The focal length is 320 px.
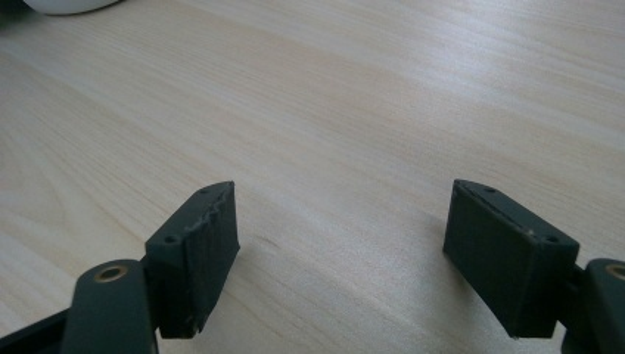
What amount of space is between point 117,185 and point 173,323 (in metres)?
0.084

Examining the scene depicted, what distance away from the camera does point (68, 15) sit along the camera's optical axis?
0.630ft

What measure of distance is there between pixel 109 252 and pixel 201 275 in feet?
0.215

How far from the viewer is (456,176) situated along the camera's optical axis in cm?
12.0

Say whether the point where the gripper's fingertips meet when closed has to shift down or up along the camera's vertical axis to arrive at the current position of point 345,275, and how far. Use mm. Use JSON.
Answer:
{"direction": "down", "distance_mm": 25}

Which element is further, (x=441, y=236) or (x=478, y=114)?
(x=478, y=114)

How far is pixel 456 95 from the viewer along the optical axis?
0.140 metres

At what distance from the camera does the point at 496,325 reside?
3.69 inches

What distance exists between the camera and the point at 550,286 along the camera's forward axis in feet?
0.200

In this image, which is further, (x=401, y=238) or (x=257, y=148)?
(x=257, y=148)

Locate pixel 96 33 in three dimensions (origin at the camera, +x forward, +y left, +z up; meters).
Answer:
(0.181, 0.123, 0.082)

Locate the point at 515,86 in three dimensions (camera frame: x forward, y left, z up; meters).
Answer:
(0.141, -0.090, 0.040)

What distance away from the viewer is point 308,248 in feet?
0.358

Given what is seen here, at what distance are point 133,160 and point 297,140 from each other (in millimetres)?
69

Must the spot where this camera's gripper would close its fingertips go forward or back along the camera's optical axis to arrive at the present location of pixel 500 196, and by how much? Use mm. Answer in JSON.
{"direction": "back", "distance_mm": 36}

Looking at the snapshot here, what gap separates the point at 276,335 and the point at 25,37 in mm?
218

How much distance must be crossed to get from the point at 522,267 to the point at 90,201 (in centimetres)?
14.2

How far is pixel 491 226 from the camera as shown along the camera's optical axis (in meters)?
0.071

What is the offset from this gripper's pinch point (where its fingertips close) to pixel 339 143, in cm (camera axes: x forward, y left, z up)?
(1.8, -0.2, 2.0)

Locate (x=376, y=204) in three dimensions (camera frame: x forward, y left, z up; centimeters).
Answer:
(11.6, -2.3, -1.0)

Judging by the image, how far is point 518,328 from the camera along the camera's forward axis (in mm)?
64

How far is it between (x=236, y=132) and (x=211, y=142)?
0.037ft

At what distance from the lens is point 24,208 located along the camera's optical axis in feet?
0.407

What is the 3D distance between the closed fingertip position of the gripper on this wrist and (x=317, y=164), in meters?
0.019

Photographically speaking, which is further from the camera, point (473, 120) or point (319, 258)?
point (473, 120)
